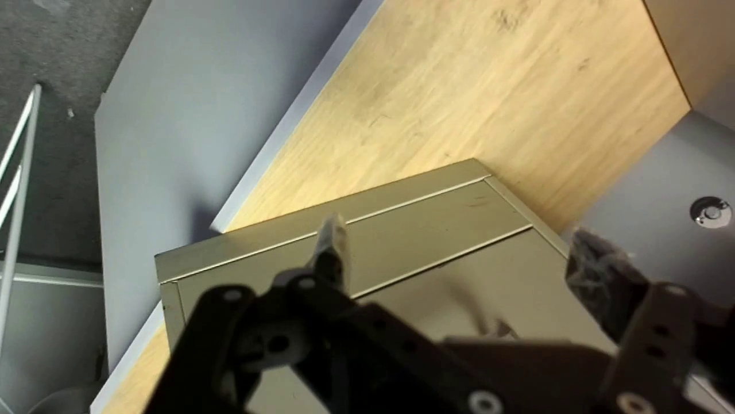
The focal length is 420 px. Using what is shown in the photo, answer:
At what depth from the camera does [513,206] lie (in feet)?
1.570

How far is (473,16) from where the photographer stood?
1.349 ft

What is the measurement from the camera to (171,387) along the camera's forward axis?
7.8 centimetres

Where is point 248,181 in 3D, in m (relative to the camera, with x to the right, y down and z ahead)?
(-0.125, -0.026, 0.434)

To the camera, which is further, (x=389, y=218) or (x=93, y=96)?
(x=93, y=96)

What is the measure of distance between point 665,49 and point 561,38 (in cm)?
21.4

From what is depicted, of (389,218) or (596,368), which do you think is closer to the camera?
(596,368)

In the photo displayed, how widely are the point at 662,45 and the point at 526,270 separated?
40.4 cm

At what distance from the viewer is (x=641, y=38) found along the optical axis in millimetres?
539

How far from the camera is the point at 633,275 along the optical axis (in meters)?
0.126

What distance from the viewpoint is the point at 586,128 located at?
23.64 inches

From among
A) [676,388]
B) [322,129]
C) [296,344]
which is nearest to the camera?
[676,388]

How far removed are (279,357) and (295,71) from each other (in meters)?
0.374

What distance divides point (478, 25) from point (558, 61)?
0.454 ft

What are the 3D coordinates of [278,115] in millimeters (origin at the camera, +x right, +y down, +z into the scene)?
(-96, -96, 439)

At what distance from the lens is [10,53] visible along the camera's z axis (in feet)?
3.203

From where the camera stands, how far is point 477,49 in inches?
17.19

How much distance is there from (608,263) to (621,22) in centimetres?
49.7

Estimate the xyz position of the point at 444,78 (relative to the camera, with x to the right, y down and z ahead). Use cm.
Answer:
(7.8, -13.5, 44.1)

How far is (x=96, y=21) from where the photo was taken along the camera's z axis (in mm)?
1009

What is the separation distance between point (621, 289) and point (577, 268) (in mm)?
27

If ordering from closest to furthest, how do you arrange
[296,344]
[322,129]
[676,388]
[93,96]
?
[676,388], [296,344], [322,129], [93,96]
